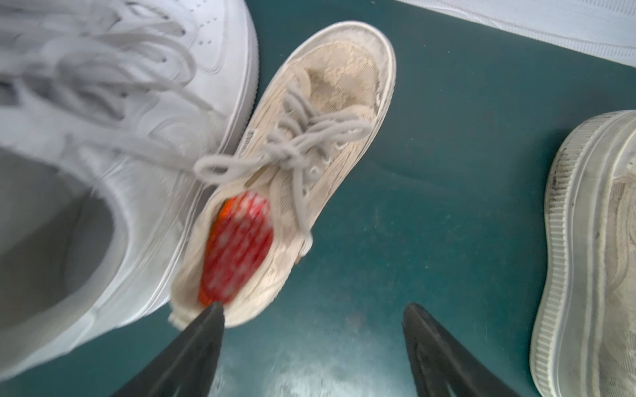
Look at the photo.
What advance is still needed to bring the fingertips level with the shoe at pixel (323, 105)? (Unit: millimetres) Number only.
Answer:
113
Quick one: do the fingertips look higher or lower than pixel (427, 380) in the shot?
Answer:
higher
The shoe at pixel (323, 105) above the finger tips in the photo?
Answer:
yes
